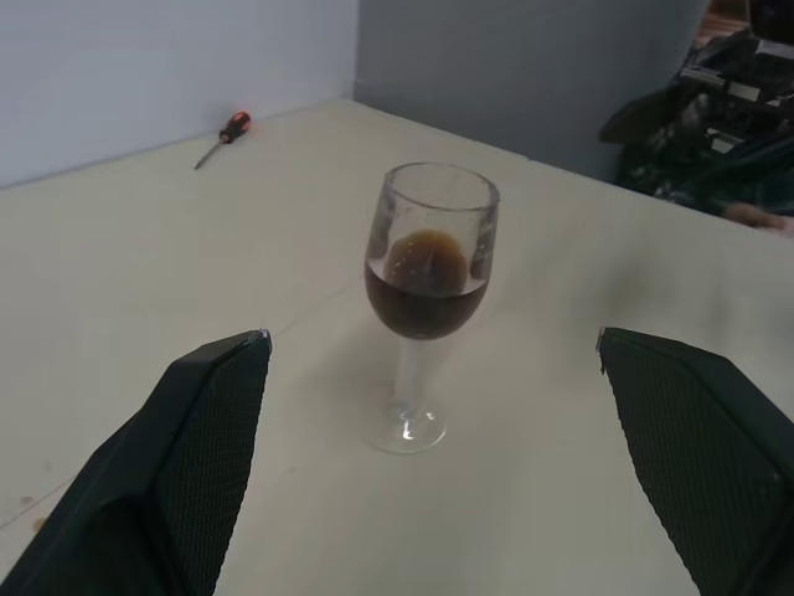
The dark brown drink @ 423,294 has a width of 58 mm.
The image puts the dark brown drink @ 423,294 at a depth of 252 mm.
